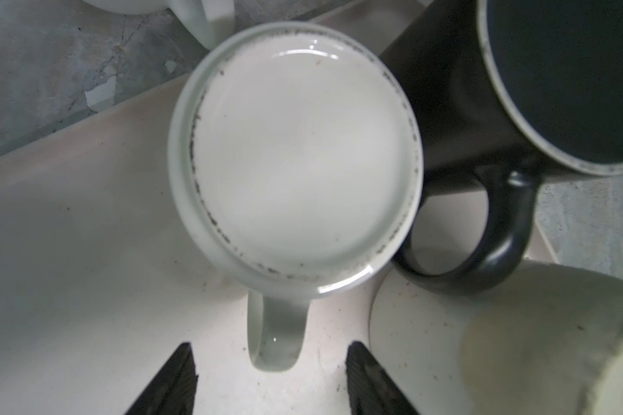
If x runs from the photo's left edge rightward, is the black mug at column 536, row 66's x minus the white mug at column 293, row 146's x positive?
yes

If an outpainting tool extended the scene outward past the white mug at column 293, row 146, away from the black mug at column 536, row 66, which border would grow, right or left?
left

Taking image rows numbered from the bottom, is the row of the black mug at column 536, row 66 minus the row of the white mug at column 293, row 146 negative or positive?
positive

Would you be wrong to say the tray at column 42, row 282 is in neither the centre nor the right of the picture?
no

Drag the tray at column 42, row 282 horizontally toward the nearest side edge of the frame. Which of its sides is at the front, left or right?
left

